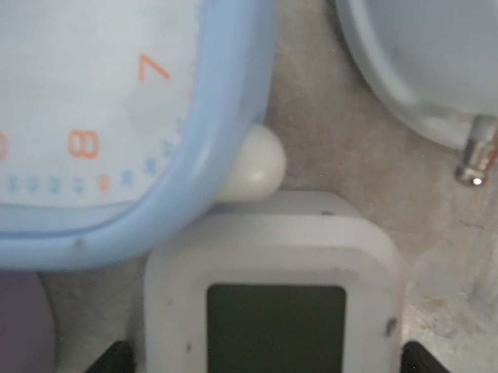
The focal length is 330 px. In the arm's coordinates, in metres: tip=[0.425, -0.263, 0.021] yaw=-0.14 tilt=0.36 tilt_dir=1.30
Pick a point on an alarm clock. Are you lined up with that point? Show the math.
Alarm clock: pixel (272, 326)
Going straight down, the gripper lands at: (274, 352)
Offset right in the image: about -0.002 m
Offset up in the image: about 0.022 m
Image right, in the arm's axes = (cos(yaw), sin(yaw)) = (cos(-0.14), sin(-0.14)) = (0.990, -0.140)
Image up, in the arm's axes = (-sin(yaw), cos(yaw)) = (0.140, 0.990)
Move = offset right * image right + offset up * image up = -0.002 * (0.990, -0.140) + 0.022 * (0.140, 0.990) = (0.001, 0.022) m
New position = tip + move = (0.425, -0.263) + (0.001, 0.022) = (0.426, -0.241) m
Length of the move = sqrt(0.001^2 + 0.022^2) = 0.022 m
Lined up (within 0.02 m)? 0.022 >= 0.02, so no
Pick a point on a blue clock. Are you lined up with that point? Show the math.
Blue clock: pixel (10, 43)
Going straight down, the gripper lands at: (274, 352)
Offset right in the image: about -0.045 m
Offset up in the image: about 0.072 m
Image right, in the arm's axes = (cos(yaw), sin(yaw)) = (cos(-0.14), sin(-0.14)) = (0.990, -0.140)
Image up, in the arm's axes = (-sin(yaw), cos(yaw)) = (0.140, 0.990)
Move = offset right * image right + offset up * image up = -0.045 * (0.990, -0.140) + 0.072 * (0.140, 0.990) = (-0.034, 0.078) m
New position = tip + move = (0.425, -0.263) + (-0.034, 0.078) = (0.391, -0.185) m
Length of the move = sqrt((-0.034)^2 + 0.078^2) = 0.085 m
Lined up (within 0.02 m)? 0.085 >= 0.02, so no
